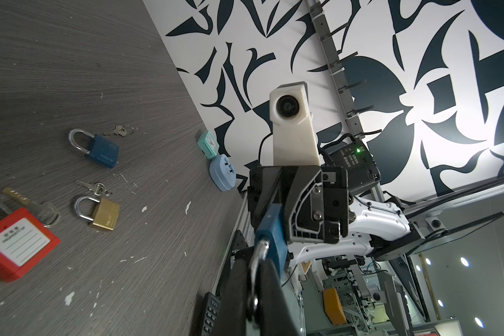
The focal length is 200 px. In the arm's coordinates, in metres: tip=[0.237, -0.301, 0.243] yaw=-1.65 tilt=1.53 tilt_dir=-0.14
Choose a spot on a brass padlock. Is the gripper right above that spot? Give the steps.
Brass padlock: pixel (106, 212)
Where the gripper would land: below the picture
Error right in the picture ~ -0.005 m
Error up in the picture ~ 0.140 m
Picture right, in the arm's axes = (cos(yaw), sin(yaw)) = (cos(-1.65), sin(-1.65)) = (-0.079, -0.997)
Picture up, in the arm's axes = (-sin(yaw), cos(yaw)) = (0.997, -0.079)
Move = error right * picture right + error up * picture up = -0.005 * (-0.079, -0.997) + 0.140 * (0.997, -0.079) = (0.140, -0.006) m
Goal = tip + move = (0.237, -0.301) + (0.140, -0.006) = (0.377, -0.307) m
Distance to move = sqrt(0.140**2 + (-0.006)**2) = 0.140 m
Lined up (within 0.02 m)? 0.140 >= 0.02, so no
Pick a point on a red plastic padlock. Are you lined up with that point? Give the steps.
Red plastic padlock: pixel (18, 254)
Where the gripper would land: below the picture
Error right in the picture ~ -0.042 m
Error up in the picture ~ 0.057 m
Picture right, in the arm's axes = (cos(yaw), sin(yaw)) = (cos(-1.65), sin(-1.65)) = (-0.079, -0.997)
Picture up, in the arm's axes = (-sin(yaw), cos(yaw)) = (0.997, -0.079)
Move = error right * picture right + error up * picture up = -0.042 * (-0.079, -0.997) + 0.057 * (0.997, -0.079) = (0.060, 0.037) m
Goal = tip + move = (0.237, -0.301) + (0.060, 0.037) = (0.297, -0.264) m
Distance to move = sqrt(0.060**2 + 0.037**2) = 0.070 m
Lined up (within 0.02 m)? 0.070 >= 0.02, so no
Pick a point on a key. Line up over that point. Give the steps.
Key: pixel (46, 213)
Where the gripper would land: below the picture
Error right in the picture ~ -0.049 m
Error up in the picture ~ 0.103 m
Picture right, in the arm's axes = (cos(yaw), sin(yaw)) = (cos(-1.65), sin(-1.65)) = (-0.079, -0.997)
Picture up, in the arm's axes = (-sin(yaw), cos(yaw)) = (0.997, -0.079)
Move = error right * picture right + error up * picture up = -0.049 * (-0.079, -0.997) + 0.103 * (0.997, -0.079) = (0.107, 0.041) m
Goal = tip + move = (0.237, -0.301) + (0.107, 0.041) = (0.344, -0.260) m
Distance to move = sqrt(0.107**2 + 0.041**2) = 0.115 m
Lined up before moving (within 0.02 m)? 0.115 >= 0.02, so no
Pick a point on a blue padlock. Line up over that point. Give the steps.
Blue padlock: pixel (102, 152)
Where the gripper would land: below the picture
Error right in the picture ~ -0.061 m
Error up in the picture ~ 0.196 m
Picture right, in the arm's axes = (cos(yaw), sin(yaw)) = (cos(-1.65), sin(-1.65)) = (-0.079, -0.997)
Picture up, in the arm's axes = (-sin(yaw), cos(yaw)) = (0.997, -0.079)
Move = error right * picture right + error up * picture up = -0.061 * (-0.079, -0.997) + 0.196 * (0.997, -0.079) = (0.200, 0.045) m
Goal = tip + move = (0.237, -0.301) + (0.200, 0.045) = (0.437, -0.256) m
Distance to move = sqrt(0.200**2 + 0.045**2) = 0.205 m
Lined up before moving (within 0.02 m)? 0.205 >= 0.02, so no
